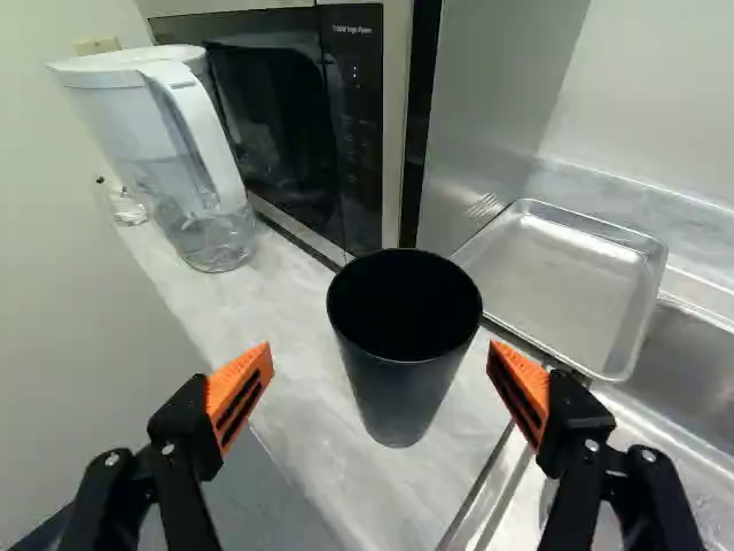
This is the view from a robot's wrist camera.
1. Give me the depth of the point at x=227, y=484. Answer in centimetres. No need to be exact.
94
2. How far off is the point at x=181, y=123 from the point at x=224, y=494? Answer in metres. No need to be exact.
1.13
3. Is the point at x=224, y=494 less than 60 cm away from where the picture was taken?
nope
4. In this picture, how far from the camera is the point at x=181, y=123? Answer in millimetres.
251
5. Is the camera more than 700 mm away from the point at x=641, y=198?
nope
